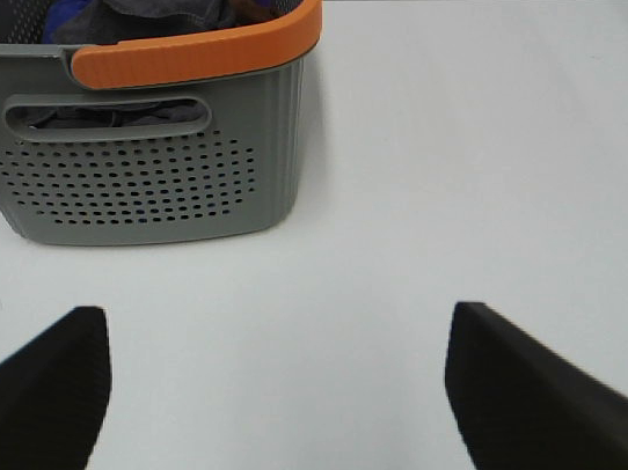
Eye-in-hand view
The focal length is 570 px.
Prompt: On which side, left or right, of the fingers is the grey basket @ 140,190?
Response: Left

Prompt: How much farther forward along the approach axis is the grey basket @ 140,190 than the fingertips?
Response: 0.271 m

